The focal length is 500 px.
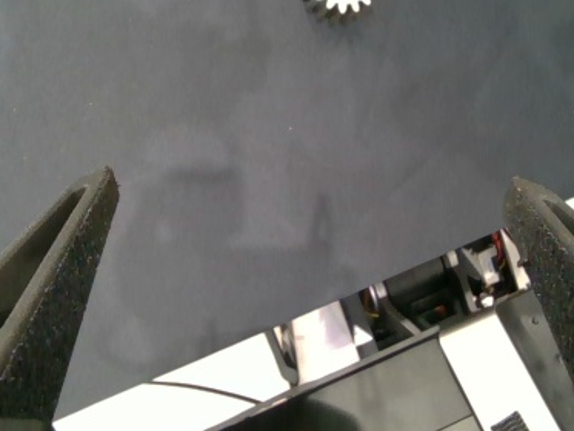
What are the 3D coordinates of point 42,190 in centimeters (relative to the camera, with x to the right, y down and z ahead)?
(-14.5, -1.5, 28.9)

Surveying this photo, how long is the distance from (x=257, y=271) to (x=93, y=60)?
0.162 metres

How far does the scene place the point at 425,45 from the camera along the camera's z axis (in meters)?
0.326

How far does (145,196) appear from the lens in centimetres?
30.2

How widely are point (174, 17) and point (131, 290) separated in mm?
168

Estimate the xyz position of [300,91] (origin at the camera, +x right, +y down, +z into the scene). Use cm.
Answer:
(0.8, -7.8, 31.3)

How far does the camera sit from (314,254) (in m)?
0.328

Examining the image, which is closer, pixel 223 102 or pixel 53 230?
pixel 53 230

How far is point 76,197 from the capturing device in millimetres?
109

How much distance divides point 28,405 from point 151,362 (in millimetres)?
250

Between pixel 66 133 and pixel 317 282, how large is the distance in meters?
0.181

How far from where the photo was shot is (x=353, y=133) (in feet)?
1.061

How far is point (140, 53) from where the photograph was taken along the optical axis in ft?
0.955

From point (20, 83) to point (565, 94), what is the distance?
13.94 inches

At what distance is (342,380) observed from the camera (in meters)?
0.386

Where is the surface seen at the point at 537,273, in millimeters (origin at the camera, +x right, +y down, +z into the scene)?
(55, 13, 113)

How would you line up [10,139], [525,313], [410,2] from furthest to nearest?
[525,313] > [410,2] > [10,139]

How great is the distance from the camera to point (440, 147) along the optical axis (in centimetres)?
33.7

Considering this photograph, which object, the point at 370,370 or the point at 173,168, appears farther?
the point at 370,370

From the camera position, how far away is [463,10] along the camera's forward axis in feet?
1.076

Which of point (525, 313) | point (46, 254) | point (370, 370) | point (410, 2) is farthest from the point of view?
point (525, 313)

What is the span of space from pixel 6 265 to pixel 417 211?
0.288 metres

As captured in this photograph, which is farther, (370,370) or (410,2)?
(370,370)
